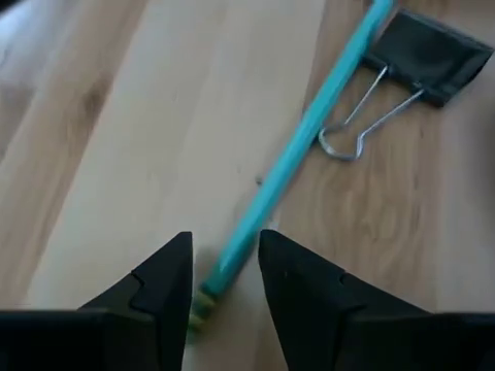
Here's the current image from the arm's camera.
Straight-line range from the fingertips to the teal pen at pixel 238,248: 0.4 cm.
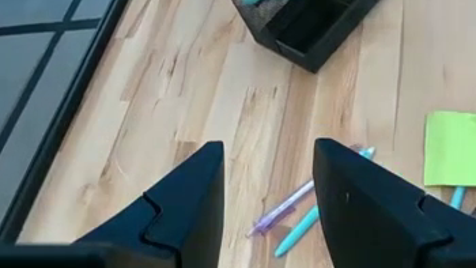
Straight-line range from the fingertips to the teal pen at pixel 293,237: 33.9 cm.
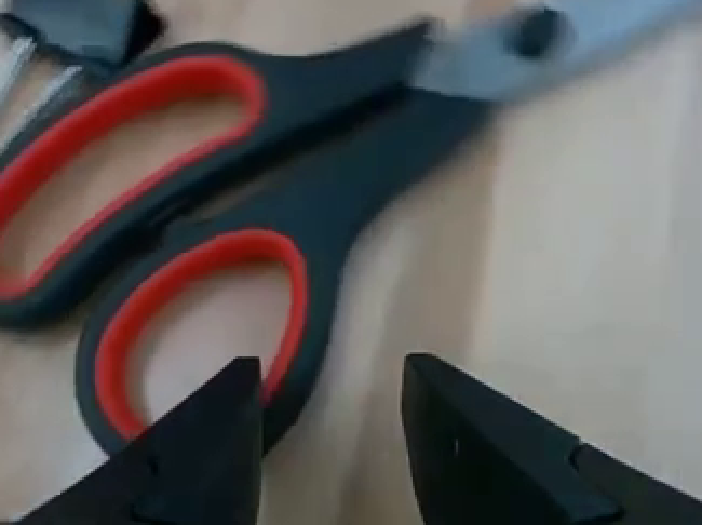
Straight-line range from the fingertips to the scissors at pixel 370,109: 5.5 cm.
